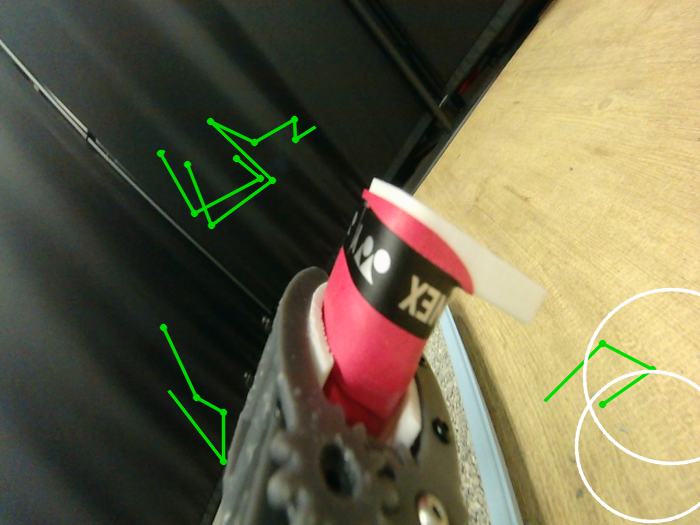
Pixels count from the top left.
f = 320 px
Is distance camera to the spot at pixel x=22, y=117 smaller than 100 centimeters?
Yes
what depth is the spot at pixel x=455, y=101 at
About 58.8 centimeters
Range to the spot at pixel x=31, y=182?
About 55.9 centimeters
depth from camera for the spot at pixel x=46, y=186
About 56.7 centimeters
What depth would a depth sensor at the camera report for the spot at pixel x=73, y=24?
About 50.7 centimeters
